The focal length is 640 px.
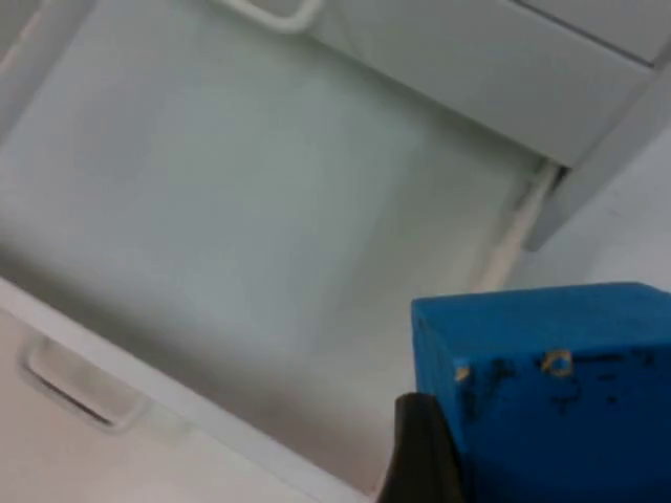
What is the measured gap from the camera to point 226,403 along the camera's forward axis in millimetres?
340

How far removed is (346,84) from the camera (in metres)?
0.397

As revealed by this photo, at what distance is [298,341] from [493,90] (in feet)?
0.546

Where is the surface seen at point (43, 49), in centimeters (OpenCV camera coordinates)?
(-18.0, -13.7, 39.9)

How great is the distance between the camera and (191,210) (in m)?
0.373

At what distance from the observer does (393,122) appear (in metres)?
0.394

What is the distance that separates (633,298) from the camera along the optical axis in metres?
0.118

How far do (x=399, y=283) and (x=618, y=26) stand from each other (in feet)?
0.617

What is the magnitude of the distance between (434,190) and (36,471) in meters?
0.265

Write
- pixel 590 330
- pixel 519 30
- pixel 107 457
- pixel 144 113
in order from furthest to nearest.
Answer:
1. pixel 144 113
2. pixel 107 457
3. pixel 519 30
4. pixel 590 330

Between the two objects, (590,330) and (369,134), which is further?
(369,134)

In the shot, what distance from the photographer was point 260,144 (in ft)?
1.276

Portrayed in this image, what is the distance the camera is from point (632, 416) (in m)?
0.093

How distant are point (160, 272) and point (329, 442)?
0.133 m

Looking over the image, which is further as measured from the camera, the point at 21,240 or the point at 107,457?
the point at 21,240

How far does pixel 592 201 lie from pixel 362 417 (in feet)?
0.629

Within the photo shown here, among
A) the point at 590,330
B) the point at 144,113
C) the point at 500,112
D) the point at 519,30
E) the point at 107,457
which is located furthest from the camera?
the point at 144,113

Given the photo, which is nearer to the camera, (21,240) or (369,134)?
(21,240)

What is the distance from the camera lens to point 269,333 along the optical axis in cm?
35.3

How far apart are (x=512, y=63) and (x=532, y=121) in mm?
32

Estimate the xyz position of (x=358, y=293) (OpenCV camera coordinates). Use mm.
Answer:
(13, 14, 362)

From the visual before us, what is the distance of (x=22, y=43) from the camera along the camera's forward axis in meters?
0.400

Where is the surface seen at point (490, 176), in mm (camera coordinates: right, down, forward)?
(94, -56, 387)
